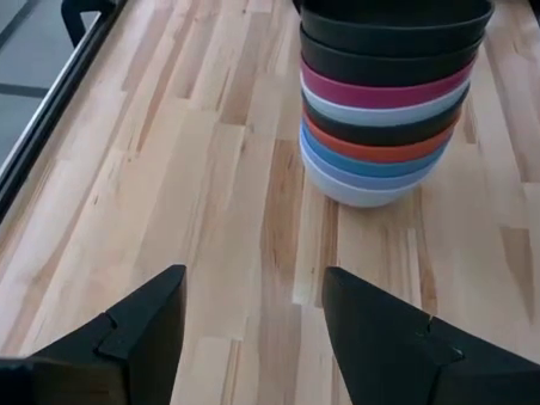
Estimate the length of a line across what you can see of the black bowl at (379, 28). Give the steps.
Physical span ≈ 12.8 cm
Opposite edges: (305, 28), (483, 28)
Span in pixels = 483 - 305 = 178 px
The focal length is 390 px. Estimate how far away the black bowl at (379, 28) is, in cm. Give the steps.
Depth = focal length × physical span / span in pixels = 390 × 12.8 / 178 = 28.0 cm
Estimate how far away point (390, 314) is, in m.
0.077
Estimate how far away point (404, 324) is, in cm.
7.2
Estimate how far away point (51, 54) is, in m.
2.133
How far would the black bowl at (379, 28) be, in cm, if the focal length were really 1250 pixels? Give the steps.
Depth = focal length × physical span / span in pixels = 1250 × 12.8 / 178 = 89.9 cm
